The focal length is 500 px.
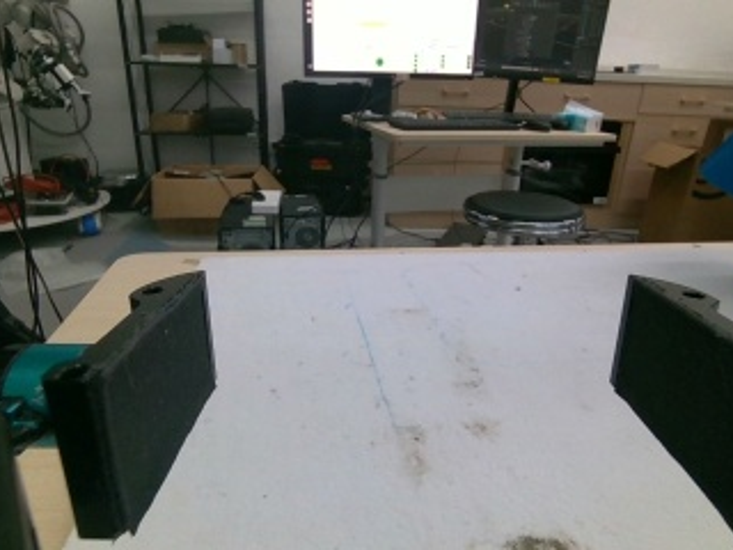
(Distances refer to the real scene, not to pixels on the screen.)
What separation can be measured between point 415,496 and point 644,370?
0.474 feet

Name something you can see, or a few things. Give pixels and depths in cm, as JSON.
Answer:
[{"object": "black stool", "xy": [525, 211], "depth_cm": 127.5}]

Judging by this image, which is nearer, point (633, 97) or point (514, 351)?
point (514, 351)

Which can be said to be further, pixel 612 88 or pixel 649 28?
pixel 649 28

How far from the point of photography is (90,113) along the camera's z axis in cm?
297.0

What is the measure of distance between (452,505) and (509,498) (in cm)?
2.6

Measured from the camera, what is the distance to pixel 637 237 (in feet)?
9.167

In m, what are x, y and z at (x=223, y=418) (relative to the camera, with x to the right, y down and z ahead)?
(-0.074, 0.074, 0.255)

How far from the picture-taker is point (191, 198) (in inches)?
97.63

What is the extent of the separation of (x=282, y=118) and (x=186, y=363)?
3228 millimetres

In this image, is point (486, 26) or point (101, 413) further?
point (486, 26)

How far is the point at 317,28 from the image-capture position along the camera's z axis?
64.13 inches

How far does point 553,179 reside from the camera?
2.830m

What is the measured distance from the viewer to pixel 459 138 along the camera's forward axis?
4.912 ft

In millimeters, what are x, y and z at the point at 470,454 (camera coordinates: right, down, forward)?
(49, 86, 236)

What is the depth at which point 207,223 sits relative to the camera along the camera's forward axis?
2.552m

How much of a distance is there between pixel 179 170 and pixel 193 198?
0.344 meters

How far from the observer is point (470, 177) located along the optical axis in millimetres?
2088
